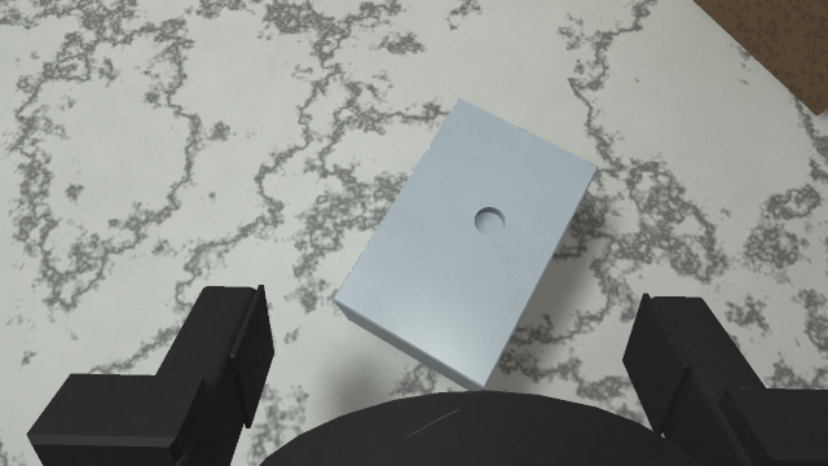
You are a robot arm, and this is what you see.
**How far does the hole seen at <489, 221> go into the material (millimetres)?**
Roughly 4 millimetres

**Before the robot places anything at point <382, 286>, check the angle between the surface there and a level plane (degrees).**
Roughly 0 deg

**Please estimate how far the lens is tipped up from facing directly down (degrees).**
Roughly 18 deg

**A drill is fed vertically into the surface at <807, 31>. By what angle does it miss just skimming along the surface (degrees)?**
Roughly 0 deg

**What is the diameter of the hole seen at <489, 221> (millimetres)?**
Roughly 9 millimetres

